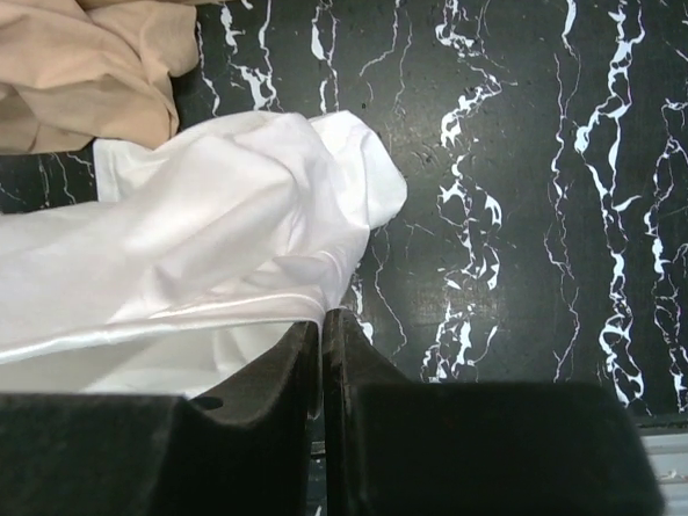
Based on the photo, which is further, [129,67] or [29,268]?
[129,67]

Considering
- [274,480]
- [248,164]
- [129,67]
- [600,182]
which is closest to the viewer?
[274,480]

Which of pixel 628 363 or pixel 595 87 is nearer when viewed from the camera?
pixel 595 87

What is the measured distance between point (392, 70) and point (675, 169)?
0.798ft

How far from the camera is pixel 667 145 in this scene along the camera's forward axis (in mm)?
362

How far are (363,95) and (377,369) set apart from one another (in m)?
0.316

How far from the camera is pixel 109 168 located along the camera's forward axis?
37.5cm

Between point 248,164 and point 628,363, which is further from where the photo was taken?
point 628,363

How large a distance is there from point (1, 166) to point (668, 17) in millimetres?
554

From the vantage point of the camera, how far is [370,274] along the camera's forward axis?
1.270ft

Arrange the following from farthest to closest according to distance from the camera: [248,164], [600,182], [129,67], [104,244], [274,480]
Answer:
[600,182]
[129,67]
[248,164]
[104,244]
[274,480]

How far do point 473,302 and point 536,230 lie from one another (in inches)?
3.10

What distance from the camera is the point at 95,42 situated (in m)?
0.324

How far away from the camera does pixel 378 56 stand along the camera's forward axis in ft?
1.192

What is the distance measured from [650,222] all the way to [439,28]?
0.234 meters

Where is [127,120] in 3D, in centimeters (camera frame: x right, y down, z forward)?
(-17.3, -11.0, 36.5)

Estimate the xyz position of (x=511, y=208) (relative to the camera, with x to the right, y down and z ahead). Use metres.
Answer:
(0.138, -0.041, 0.375)

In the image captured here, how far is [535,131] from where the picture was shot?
36.6 centimetres

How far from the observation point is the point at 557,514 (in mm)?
29

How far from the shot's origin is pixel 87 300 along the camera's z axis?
266 mm

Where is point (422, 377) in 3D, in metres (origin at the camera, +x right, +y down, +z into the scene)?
(0.069, 0.105, 0.397)

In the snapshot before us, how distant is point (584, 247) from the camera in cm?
37.6

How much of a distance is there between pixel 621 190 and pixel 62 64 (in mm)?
435
